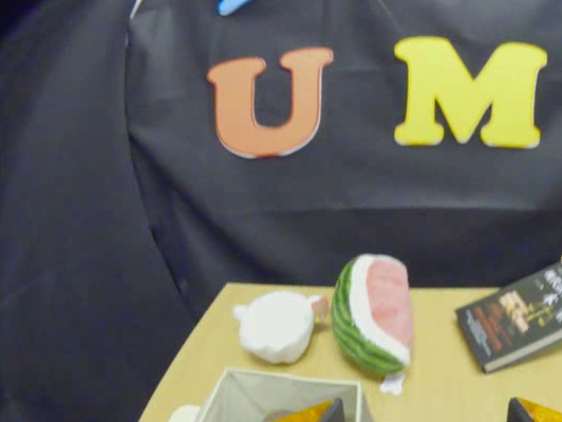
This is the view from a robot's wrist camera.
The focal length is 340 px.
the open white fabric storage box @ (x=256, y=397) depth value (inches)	16.8
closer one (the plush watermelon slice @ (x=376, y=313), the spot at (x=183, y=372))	plush watermelon slice @ (x=376, y=313)
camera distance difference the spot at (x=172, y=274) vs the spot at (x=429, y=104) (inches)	16.9
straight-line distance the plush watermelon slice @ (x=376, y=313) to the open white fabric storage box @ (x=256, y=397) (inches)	10.1
